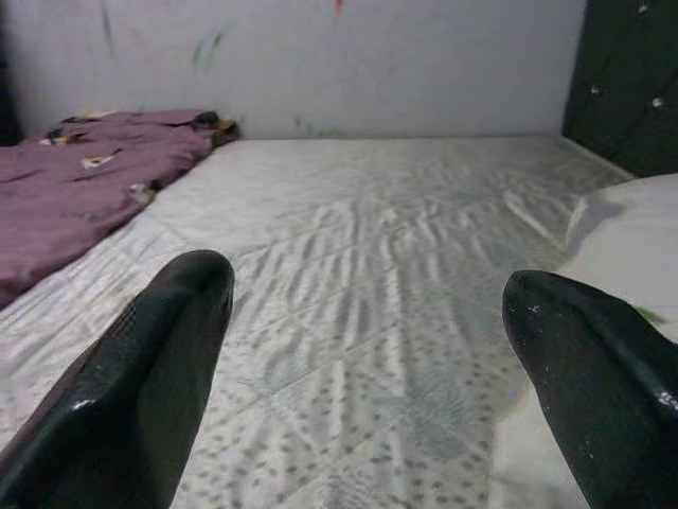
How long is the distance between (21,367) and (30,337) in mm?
58

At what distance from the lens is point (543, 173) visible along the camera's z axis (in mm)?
1033

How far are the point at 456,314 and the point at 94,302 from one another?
1.580ft

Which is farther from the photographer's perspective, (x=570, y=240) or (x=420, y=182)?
(x=420, y=182)

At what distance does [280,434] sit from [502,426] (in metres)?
0.190

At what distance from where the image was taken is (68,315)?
55.9cm

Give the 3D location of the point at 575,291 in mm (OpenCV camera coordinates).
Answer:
(44, 7, 82)

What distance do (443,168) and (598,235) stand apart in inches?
26.76

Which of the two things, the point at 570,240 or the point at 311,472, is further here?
the point at 570,240

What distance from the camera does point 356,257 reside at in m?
0.687

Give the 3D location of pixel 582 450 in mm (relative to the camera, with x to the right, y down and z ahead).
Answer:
(41, 33, 74)

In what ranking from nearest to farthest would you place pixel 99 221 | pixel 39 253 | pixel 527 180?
pixel 39 253
pixel 99 221
pixel 527 180

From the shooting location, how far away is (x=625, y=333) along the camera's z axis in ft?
0.223

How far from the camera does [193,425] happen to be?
8.3 cm

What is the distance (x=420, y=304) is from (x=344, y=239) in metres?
0.228

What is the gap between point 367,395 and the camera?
425mm

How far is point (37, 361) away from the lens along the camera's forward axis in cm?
48.1

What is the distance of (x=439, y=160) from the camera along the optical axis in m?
1.149

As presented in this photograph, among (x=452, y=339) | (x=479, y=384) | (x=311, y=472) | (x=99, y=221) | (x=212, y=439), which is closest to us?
(x=311, y=472)

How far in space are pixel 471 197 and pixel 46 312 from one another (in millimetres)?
768

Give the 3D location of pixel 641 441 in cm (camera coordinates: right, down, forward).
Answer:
(4.2, 2.6, 6.0)

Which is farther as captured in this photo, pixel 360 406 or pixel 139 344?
pixel 360 406

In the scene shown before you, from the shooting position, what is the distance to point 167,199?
3.095 feet
